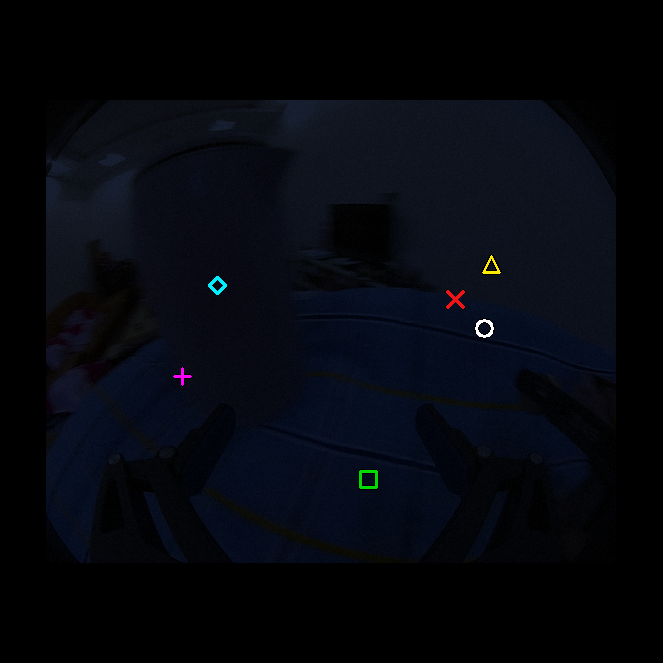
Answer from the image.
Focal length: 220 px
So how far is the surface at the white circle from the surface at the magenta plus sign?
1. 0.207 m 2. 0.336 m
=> 2. 0.336 m
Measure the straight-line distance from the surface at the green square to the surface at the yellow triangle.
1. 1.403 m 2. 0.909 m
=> 1. 1.403 m
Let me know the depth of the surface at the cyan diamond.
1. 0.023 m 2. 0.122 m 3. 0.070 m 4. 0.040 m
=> 2. 0.122 m
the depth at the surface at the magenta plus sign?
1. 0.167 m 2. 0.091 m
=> 1. 0.167 m
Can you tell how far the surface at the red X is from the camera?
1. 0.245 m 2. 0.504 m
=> 1. 0.245 m
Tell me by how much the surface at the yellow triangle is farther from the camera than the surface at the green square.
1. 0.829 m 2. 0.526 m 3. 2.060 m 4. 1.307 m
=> 1. 0.829 m
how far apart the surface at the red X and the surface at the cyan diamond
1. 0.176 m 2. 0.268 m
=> 2. 0.268 m
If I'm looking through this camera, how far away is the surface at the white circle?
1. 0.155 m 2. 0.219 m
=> 2. 0.219 m
